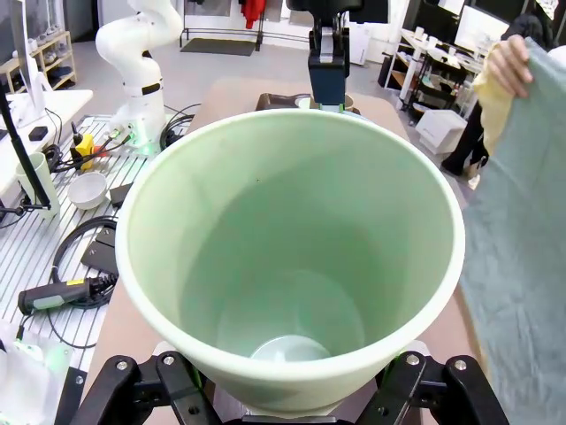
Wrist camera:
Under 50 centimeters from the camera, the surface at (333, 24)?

yes

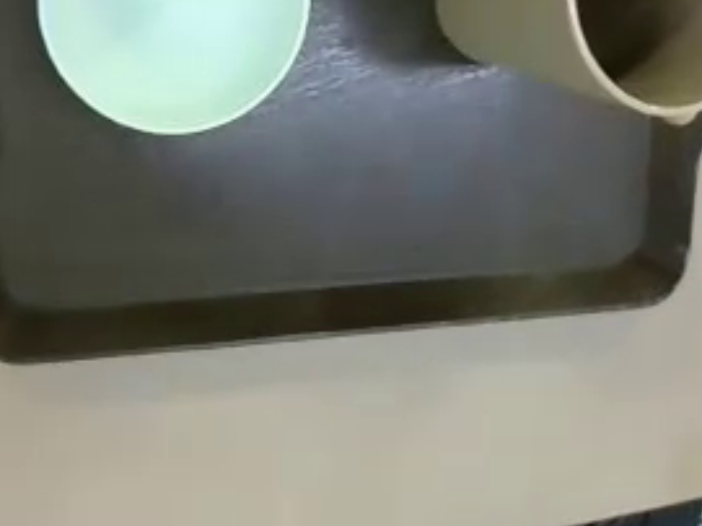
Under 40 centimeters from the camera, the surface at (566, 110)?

no

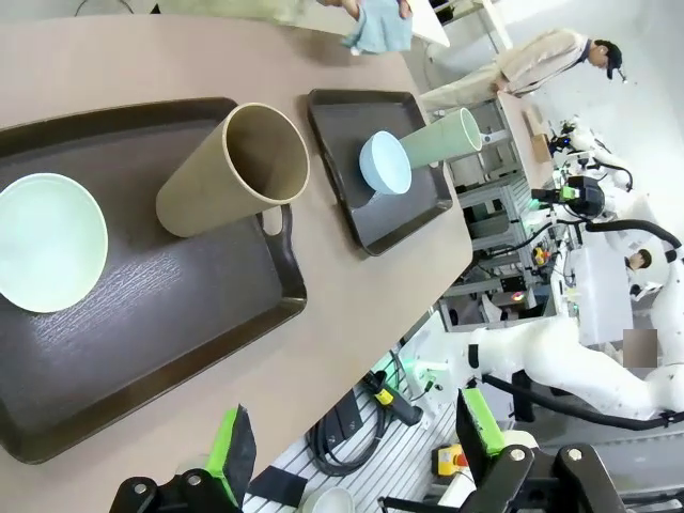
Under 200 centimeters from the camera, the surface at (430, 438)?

yes

